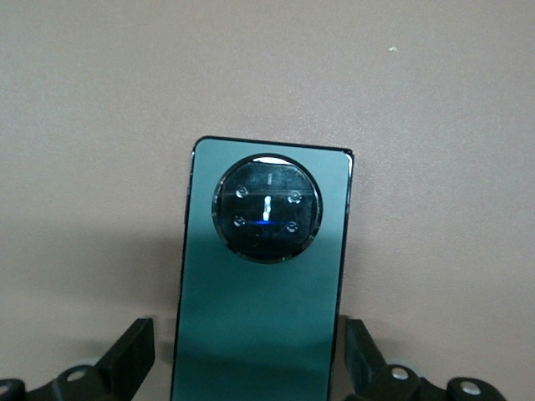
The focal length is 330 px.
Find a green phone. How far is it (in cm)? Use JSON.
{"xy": [263, 283], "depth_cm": 14.1}
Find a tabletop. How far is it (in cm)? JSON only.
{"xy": [434, 125], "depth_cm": 15.3}
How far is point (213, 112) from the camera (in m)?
0.154
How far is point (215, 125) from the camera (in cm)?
15.4
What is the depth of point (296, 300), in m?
0.141
